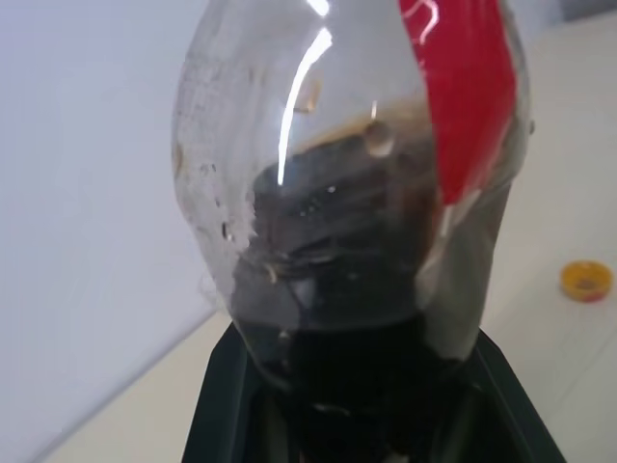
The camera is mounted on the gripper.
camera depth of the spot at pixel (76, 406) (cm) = 47.5
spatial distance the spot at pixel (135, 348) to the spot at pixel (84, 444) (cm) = 12.4
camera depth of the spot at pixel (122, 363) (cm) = 48.8
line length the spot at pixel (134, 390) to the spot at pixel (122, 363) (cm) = 4.1
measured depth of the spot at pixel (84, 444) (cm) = 46.2
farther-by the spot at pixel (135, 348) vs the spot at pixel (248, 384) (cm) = 42.8
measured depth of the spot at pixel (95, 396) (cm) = 48.2
